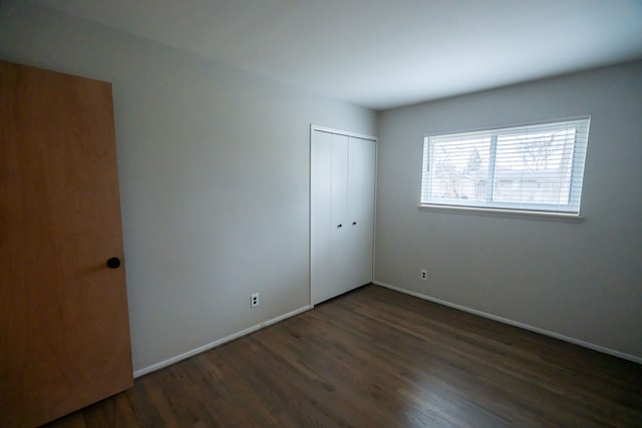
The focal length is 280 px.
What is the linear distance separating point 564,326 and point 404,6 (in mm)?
3058

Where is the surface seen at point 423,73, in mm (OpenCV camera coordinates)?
(930, -1270, 2500)

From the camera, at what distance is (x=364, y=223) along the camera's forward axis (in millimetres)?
3881

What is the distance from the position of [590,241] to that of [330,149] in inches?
103

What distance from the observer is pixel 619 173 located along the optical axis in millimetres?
2287

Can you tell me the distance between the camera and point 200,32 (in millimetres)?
1860

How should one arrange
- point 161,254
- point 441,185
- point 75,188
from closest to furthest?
point 75,188, point 161,254, point 441,185

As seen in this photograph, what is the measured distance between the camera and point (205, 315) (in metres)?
2.39

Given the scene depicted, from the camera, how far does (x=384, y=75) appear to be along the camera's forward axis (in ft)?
8.38

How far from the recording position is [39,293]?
158 cm

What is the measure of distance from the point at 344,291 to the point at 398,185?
5.24 feet

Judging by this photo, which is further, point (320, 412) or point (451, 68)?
point (451, 68)

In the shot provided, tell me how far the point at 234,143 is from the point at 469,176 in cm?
260

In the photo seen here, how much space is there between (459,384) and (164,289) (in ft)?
7.69

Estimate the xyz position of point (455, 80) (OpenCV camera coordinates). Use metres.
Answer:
(1.30, -1.28, 2.66)

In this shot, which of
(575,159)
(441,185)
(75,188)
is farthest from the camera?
(441,185)

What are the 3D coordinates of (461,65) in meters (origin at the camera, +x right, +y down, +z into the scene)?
(1.18, -1.24, 2.32)

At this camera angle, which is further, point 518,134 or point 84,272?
point 518,134

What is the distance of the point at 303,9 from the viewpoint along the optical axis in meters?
1.59

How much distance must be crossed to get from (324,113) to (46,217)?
8.35 ft

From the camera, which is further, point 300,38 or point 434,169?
point 434,169

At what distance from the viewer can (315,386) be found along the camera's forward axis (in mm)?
2002

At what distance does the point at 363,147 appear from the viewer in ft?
12.2
